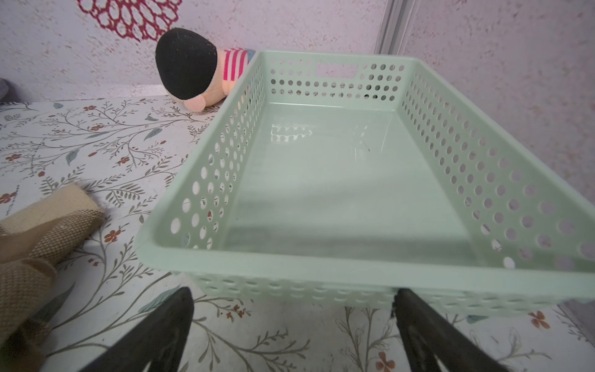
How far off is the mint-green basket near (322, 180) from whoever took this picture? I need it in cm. 24.9cm
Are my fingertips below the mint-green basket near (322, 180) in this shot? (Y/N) Y
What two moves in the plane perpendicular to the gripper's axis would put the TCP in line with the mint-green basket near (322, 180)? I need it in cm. right 3.1cm, down 2.0cm
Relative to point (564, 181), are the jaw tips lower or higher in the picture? lower
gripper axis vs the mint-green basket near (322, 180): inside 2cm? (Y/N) N
